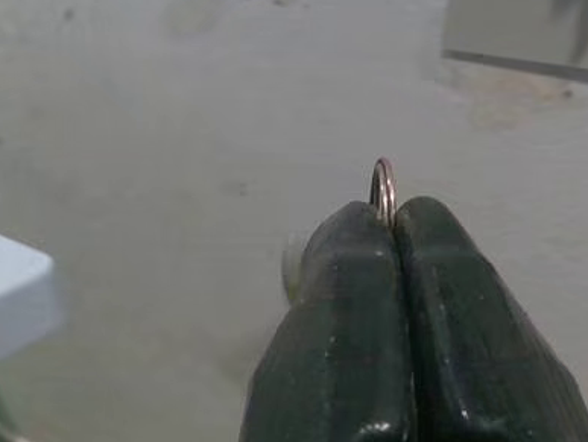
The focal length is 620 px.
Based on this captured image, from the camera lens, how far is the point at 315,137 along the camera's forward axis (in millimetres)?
509

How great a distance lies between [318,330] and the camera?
6.5cm

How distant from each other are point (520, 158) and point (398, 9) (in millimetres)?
136

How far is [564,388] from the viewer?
2.40 inches

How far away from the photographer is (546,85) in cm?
38.7

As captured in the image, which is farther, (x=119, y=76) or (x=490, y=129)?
(x=119, y=76)

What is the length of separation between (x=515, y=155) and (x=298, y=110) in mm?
183

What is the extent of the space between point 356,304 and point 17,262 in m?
0.377

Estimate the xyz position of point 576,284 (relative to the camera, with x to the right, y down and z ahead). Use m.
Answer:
(0.200, 0.046, 0.423)

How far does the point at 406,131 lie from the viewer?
0.458m

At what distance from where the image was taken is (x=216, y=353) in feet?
2.230

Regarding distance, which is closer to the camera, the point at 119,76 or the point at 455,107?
the point at 455,107

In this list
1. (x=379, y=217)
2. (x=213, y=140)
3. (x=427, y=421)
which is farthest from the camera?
(x=213, y=140)

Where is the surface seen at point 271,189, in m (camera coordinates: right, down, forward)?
(-0.020, -0.028, 0.556)

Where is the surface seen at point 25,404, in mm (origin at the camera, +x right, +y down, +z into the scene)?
(-397, 273, 953)

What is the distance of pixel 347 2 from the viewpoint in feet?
1.486

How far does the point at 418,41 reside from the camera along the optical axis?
1.406 ft

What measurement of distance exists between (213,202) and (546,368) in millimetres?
554

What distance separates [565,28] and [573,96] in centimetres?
4.3

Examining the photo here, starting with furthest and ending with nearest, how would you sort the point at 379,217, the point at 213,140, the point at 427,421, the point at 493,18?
the point at 213,140
the point at 493,18
the point at 379,217
the point at 427,421

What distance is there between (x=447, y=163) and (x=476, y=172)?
2.3 centimetres

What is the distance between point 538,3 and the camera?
372mm

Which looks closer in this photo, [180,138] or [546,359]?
[546,359]
